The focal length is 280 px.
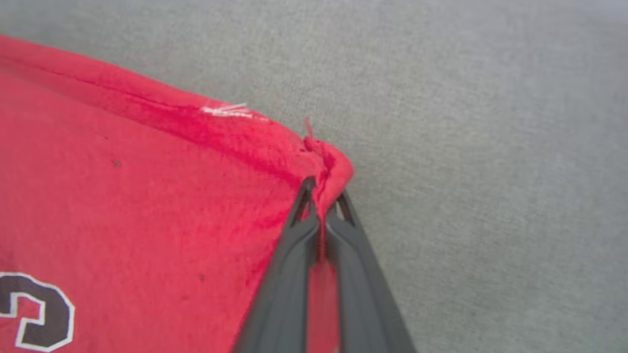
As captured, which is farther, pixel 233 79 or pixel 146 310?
pixel 233 79

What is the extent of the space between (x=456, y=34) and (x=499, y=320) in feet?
0.701

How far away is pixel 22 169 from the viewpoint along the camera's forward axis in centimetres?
18.7

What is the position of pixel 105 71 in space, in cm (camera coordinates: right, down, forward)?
(-15.8, -7.9, 20.5)

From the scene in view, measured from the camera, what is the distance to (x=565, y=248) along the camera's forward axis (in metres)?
0.183

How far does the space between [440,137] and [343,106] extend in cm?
7.4

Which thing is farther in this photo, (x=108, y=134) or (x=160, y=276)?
(x=108, y=134)

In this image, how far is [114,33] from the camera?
0.224 m

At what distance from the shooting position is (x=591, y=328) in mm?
174

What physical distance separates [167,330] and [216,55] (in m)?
0.192

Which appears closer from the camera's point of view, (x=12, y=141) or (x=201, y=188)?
(x=201, y=188)

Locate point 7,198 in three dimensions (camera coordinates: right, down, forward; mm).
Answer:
(-212, 15, 182)

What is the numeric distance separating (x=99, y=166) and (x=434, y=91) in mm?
242

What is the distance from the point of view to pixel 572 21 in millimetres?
226

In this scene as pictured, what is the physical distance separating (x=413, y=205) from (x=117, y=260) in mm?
193

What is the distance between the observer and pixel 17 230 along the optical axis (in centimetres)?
17.7

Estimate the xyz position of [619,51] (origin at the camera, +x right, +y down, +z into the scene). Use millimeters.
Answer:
(268, -109, 220)

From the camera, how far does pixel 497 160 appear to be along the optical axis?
194 millimetres

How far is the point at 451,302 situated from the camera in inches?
7.02

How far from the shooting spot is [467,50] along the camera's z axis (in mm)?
214
